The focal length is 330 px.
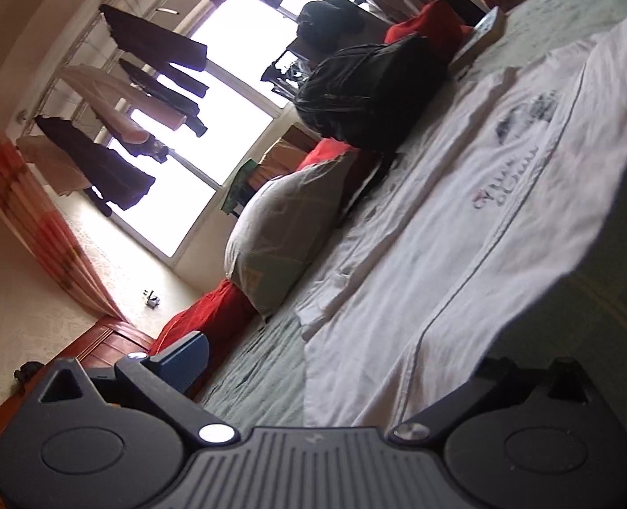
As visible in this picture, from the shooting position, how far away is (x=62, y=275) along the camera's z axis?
1.437 metres

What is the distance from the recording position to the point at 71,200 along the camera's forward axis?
2.251 metres

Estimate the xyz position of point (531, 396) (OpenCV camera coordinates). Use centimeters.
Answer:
(5.4, 3.5, 6.4)

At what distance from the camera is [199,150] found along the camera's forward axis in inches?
101.37

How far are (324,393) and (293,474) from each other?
236 millimetres

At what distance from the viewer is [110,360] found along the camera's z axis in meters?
1.254

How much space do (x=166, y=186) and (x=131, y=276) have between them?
85.7 cm

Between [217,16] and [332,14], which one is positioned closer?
[332,14]

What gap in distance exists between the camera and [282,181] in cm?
92.2

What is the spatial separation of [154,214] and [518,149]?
2887mm

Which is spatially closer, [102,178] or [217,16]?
[102,178]

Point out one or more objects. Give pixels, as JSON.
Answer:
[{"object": "green bed", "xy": [255, 358]}, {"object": "white shirt", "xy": [473, 242]}]

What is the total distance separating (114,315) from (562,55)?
1.962 meters

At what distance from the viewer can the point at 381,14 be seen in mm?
1755

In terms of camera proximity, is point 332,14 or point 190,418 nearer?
point 190,418

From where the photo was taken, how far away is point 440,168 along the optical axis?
366 millimetres

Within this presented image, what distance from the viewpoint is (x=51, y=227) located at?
142.6 centimetres

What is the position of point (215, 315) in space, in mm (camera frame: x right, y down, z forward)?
(-287, 177, 934)
